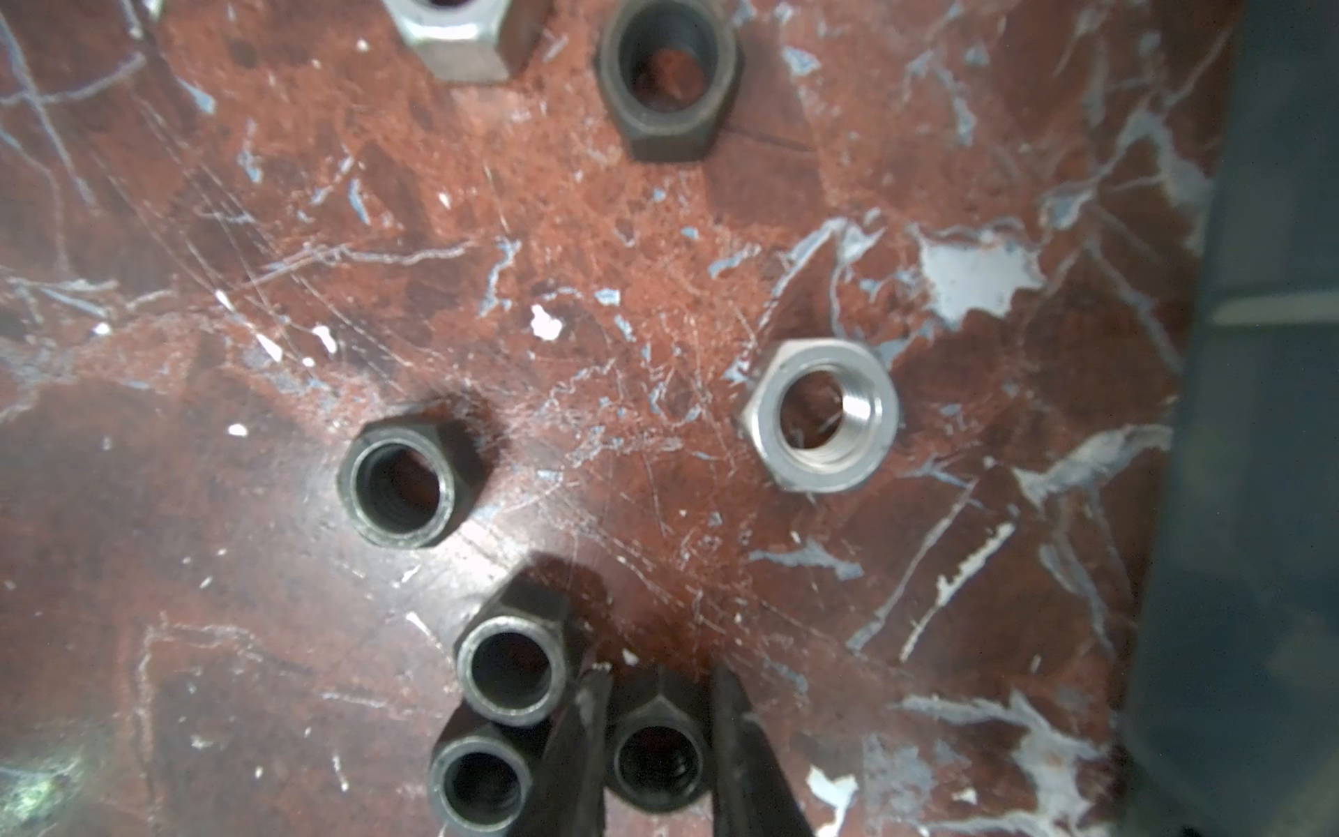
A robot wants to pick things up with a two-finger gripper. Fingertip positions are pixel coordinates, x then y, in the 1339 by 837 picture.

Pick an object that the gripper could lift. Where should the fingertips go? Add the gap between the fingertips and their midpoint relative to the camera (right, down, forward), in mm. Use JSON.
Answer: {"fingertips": [[415, 571], [429, 366]], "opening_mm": 38, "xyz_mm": [-44, 9, 90]}

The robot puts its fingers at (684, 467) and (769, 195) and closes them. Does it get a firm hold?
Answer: No

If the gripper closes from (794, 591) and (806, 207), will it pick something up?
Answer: Yes

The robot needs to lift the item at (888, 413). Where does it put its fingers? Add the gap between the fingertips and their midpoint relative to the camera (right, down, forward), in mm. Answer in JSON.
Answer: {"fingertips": [[750, 532], [863, 280]], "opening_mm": 47, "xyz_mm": [28, -2, 86]}

